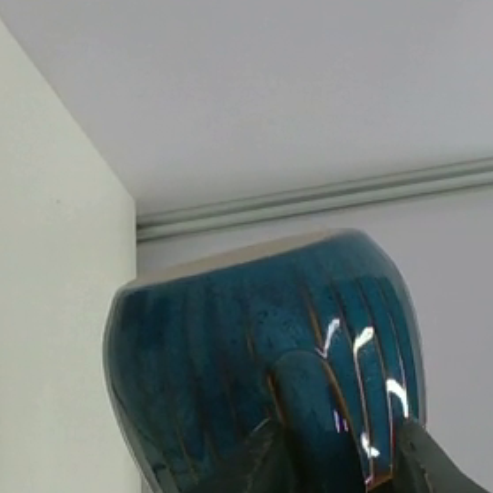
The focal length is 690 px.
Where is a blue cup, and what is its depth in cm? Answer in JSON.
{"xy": [292, 331], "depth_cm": 15.0}
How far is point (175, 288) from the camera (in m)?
0.156
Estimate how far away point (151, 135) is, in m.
0.803
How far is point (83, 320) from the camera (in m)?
0.705
